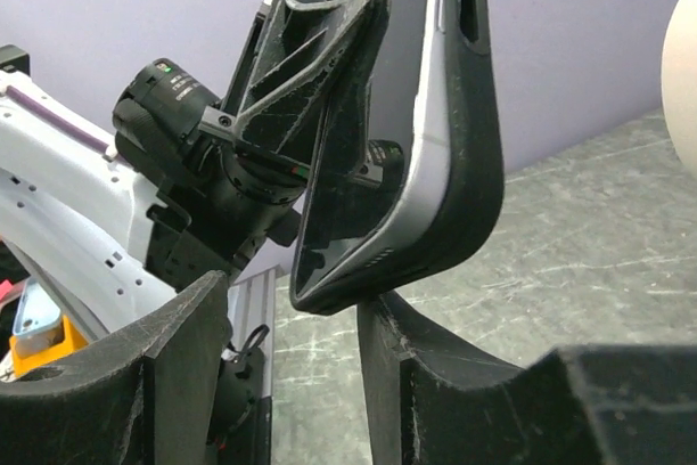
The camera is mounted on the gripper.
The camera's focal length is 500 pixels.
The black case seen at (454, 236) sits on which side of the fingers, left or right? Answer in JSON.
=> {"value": "right"}
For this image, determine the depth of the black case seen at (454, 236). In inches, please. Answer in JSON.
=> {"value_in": 3.5}
